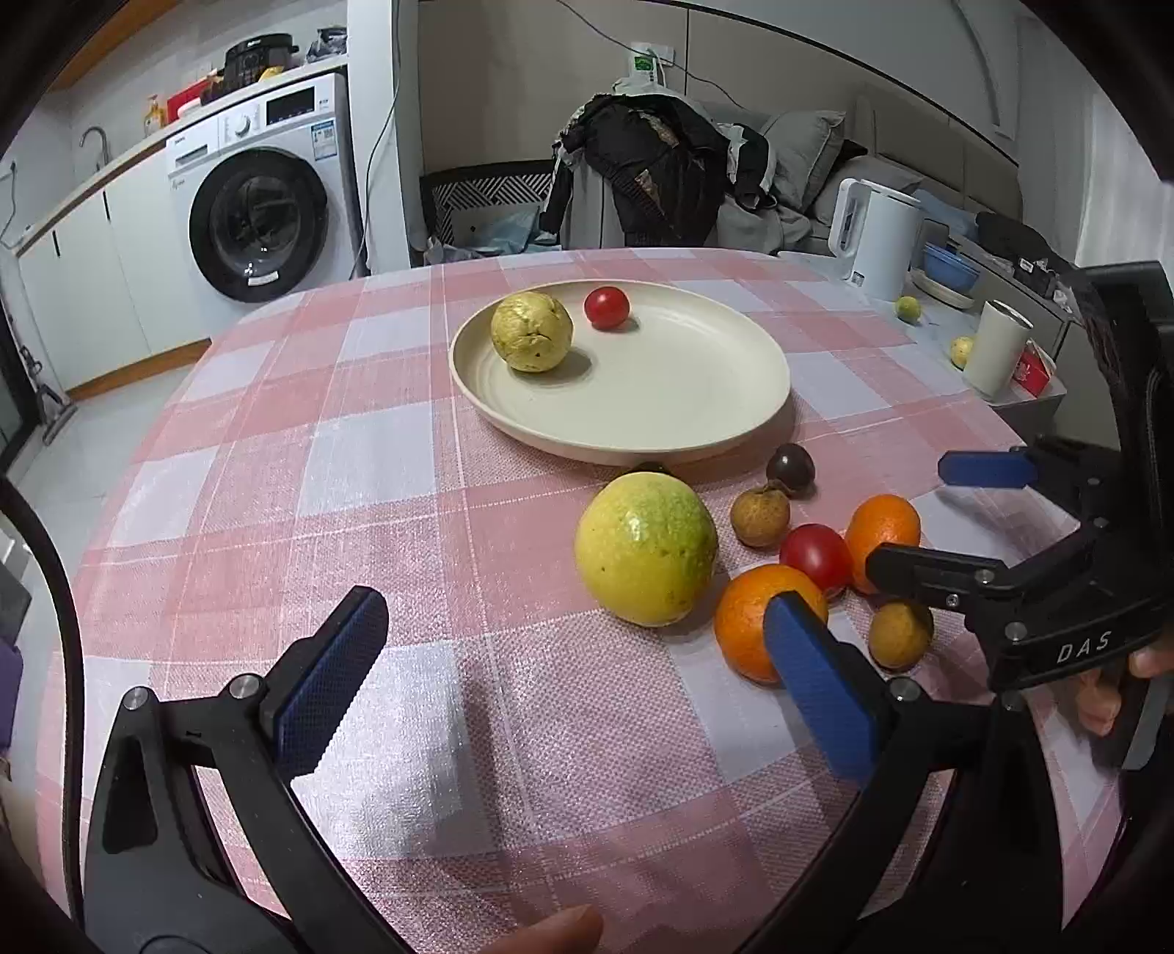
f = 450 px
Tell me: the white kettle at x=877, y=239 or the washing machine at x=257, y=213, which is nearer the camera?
the white kettle
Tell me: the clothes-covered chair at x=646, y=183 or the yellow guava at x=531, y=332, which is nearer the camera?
the yellow guava
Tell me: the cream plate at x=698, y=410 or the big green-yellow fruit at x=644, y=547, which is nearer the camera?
the big green-yellow fruit
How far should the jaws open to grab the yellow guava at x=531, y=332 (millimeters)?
48 mm
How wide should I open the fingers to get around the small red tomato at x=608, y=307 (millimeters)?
32 mm
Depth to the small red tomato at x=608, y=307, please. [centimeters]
29.4 cm
